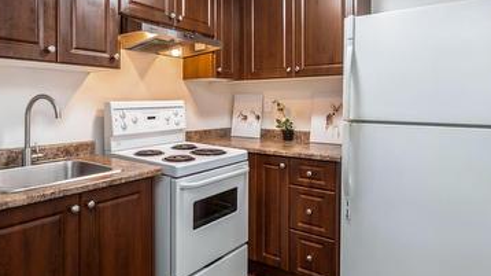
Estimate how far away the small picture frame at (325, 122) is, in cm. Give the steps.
Edge pixels: (326, 96), (325, 143)
True size ≈ 37.8 cm
Size in the image = √((326 − 325)² + (143 − 96)²) = 47 px
Focal length ≈ 320 px
Depth = focal length × true size ÷ size in the image = 320 × 37.8 ÷ 47 = 257.4 cm
